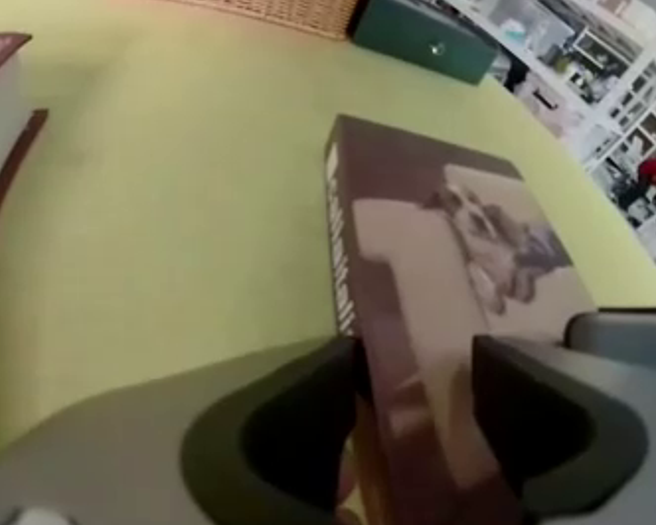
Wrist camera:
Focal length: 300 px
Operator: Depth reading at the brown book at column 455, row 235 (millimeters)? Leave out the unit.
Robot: 146
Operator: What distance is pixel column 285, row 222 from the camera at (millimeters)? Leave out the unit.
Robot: 162
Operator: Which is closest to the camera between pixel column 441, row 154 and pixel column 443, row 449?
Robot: pixel column 443, row 449
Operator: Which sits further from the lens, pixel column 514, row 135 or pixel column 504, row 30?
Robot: pixel column 504, row 30
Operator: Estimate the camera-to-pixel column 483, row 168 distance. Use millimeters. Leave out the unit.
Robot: 188
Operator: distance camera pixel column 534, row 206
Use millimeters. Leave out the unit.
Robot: 184
